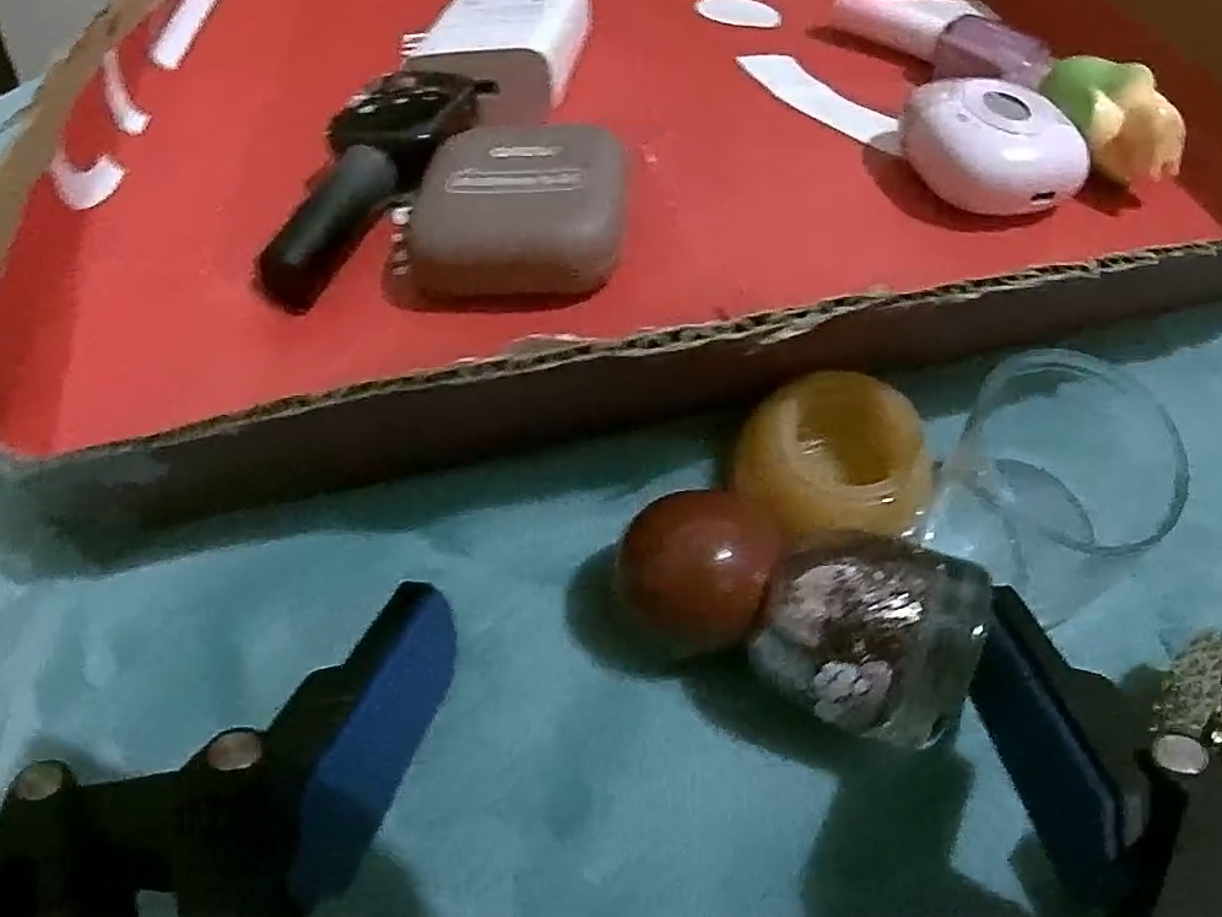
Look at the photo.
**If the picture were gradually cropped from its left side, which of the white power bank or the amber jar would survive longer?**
the amber jar

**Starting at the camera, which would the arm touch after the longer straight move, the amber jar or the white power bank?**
the white power bank

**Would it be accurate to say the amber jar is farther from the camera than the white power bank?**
no

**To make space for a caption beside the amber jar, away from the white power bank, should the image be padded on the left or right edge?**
right

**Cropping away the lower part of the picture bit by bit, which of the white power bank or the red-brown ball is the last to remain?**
the white power bank

